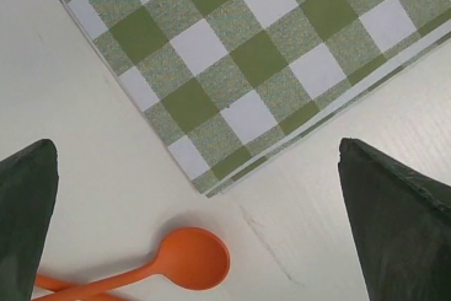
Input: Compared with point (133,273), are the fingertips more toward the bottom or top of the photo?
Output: top
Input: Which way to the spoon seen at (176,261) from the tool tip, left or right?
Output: left
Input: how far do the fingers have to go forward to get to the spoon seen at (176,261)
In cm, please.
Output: 2.6 centimetres
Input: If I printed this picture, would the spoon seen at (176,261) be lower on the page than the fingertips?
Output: yes
